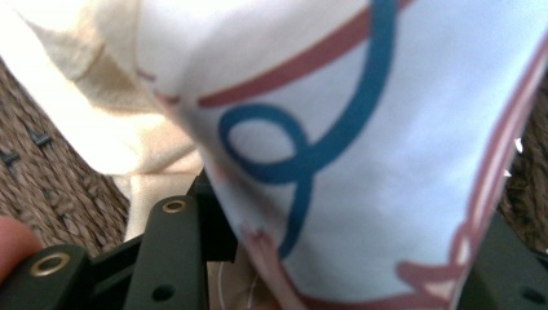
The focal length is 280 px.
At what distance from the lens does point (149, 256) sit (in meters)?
0.064

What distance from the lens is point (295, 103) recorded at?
5.0cm

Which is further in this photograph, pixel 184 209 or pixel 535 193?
pixel 535 193

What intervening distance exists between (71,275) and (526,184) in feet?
0.667

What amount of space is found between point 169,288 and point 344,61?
0.056 metres

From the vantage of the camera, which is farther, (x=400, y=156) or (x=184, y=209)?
(x=184, y=209)

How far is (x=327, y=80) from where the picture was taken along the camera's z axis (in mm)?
47

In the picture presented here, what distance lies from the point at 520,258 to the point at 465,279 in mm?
14

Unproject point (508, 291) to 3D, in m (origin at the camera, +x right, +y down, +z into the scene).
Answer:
(0.046, 0.027, 0.055)

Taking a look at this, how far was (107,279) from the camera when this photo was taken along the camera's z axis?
0.227 feet

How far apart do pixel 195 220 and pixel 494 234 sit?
0.076 meters

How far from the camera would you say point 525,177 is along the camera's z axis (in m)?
0.150

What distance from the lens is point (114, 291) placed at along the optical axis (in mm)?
68

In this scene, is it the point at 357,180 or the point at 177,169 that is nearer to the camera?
the point at 357,180

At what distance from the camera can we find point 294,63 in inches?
1.89

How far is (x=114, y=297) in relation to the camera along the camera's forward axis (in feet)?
0.226

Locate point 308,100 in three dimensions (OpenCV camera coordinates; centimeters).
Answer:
(0.6, -1.0, 4.9)
